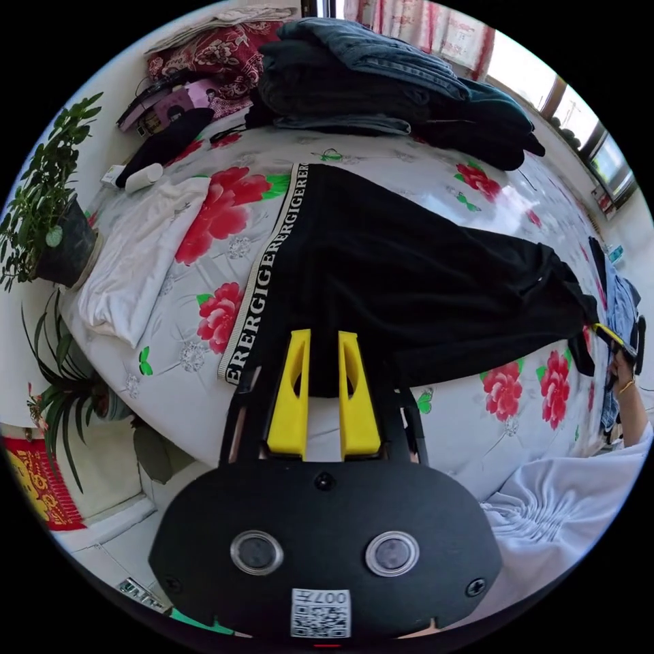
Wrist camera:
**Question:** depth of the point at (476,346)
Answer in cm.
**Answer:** 20.4 centimeters

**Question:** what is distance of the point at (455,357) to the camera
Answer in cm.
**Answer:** 20.2 centimeters

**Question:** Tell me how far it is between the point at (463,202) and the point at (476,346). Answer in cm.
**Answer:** 28.2 centimeters

